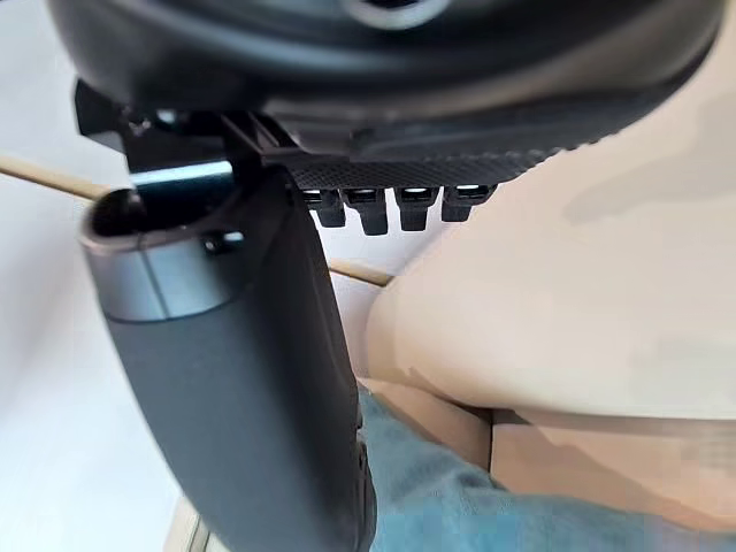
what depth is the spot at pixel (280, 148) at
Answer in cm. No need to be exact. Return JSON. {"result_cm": 7}
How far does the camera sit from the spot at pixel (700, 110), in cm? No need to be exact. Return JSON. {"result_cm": 20}
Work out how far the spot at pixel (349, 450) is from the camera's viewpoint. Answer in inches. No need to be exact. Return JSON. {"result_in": 3}
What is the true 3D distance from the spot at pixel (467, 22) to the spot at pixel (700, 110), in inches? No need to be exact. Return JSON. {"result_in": 10}
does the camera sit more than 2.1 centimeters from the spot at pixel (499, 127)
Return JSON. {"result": true}
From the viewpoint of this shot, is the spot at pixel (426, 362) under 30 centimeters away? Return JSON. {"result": false}
